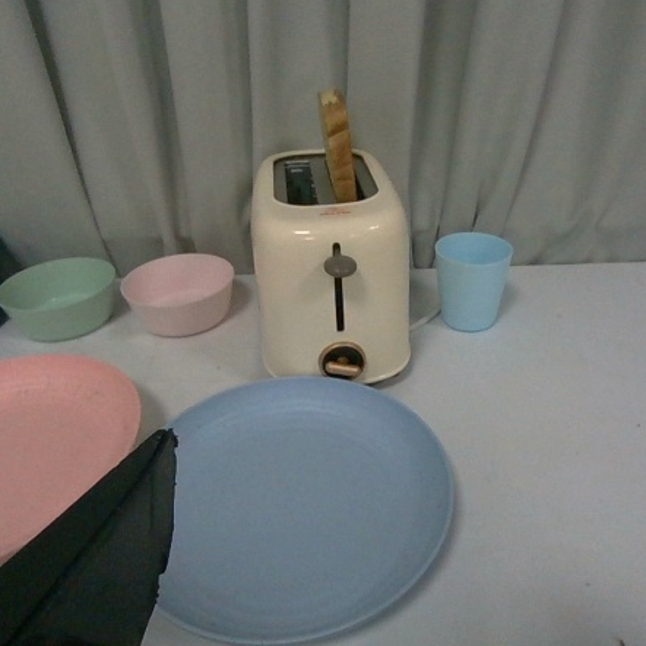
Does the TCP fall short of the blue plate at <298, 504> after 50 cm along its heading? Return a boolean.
False
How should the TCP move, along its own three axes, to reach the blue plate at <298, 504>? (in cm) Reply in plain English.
The hand-frame displacement from the fingertips to the blue plate at <298, 504> is 3.9 cm left, 25.6 cm down and 20.5 cm forward.
